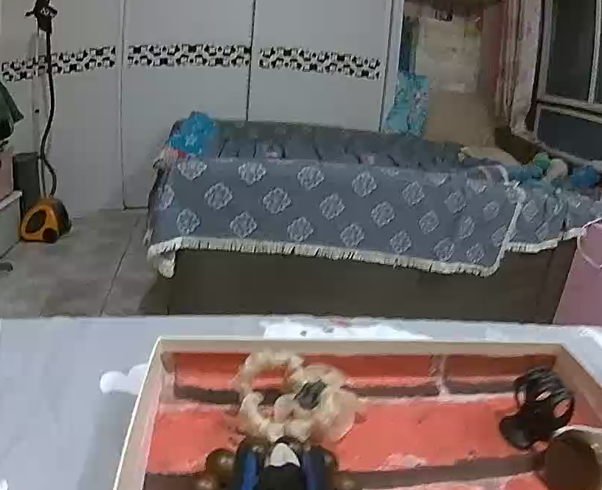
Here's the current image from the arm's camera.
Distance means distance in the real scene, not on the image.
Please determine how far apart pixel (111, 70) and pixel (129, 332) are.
roughly 322.4 centimeters

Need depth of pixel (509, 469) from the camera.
roughly 24.5 centimeters

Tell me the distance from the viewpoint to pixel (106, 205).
roughly 329.4 centimeters

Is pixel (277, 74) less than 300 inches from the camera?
yes

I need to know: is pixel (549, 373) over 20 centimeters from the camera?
yes

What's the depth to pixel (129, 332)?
roughly 36.1 centimeters

